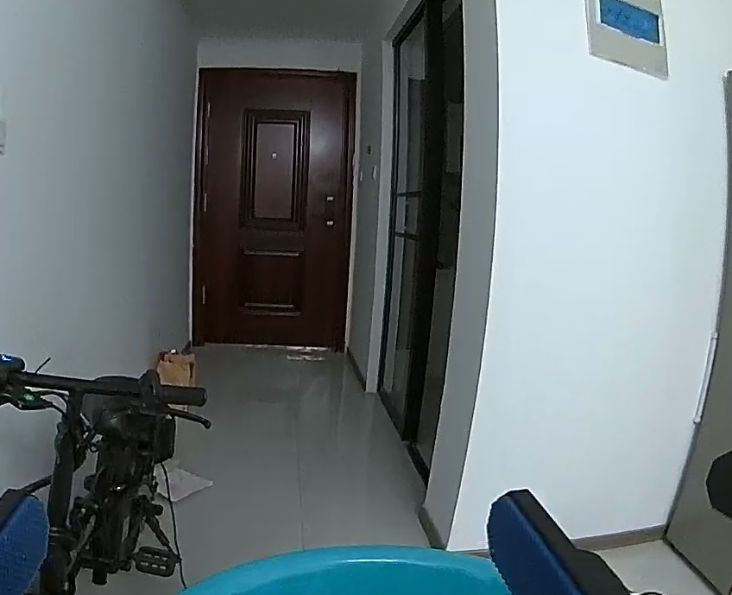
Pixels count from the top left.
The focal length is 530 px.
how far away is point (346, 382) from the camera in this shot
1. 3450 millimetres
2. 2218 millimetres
1
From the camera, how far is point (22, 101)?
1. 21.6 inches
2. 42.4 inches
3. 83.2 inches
2
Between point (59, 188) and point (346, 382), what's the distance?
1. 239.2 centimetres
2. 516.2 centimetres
1
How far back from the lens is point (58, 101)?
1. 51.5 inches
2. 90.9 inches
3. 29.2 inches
1
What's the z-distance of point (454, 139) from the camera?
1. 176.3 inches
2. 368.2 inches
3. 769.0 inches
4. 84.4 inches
4
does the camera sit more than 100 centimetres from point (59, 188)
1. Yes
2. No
1
